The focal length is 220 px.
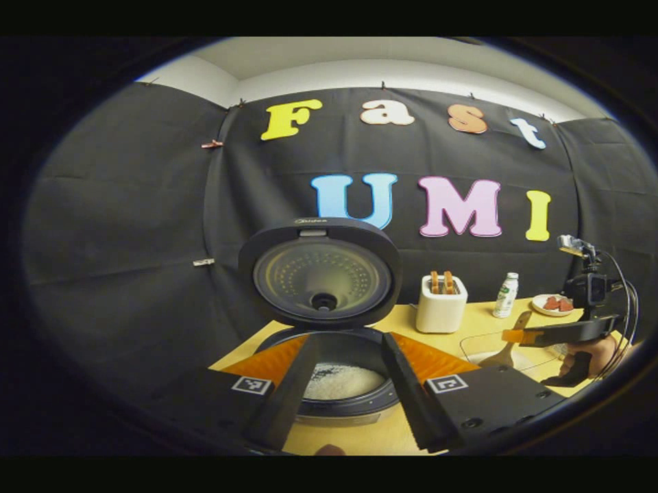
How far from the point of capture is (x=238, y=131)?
840 mm

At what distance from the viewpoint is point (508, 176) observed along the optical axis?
60.9 centimetres

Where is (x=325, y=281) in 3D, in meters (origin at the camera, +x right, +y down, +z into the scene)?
(-0.006, 0.061, 0.337)

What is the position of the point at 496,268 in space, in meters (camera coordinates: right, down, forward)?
(0.672, 0.099, 0.689)

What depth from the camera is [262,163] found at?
0.845 meters

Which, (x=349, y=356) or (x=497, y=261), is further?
(x=497, y=261)

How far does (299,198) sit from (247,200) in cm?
23.0

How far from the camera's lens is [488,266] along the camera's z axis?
2.312 ft

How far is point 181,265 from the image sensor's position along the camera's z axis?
0.804 meters

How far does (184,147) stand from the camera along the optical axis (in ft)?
2.416

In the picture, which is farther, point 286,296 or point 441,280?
point 441,280

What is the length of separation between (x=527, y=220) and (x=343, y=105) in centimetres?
94.4

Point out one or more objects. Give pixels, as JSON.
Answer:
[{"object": "rice cooker", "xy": [334, 394]}, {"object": "clear container", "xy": [478, 343]}, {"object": "spoon", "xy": [504, 352]}]

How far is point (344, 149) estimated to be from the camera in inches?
30.68

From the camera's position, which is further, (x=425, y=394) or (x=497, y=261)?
(x=497, y=261)

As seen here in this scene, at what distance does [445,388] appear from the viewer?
58 millimetres

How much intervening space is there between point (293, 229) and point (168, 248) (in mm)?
808

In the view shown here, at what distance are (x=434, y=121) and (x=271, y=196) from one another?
0.770 meters
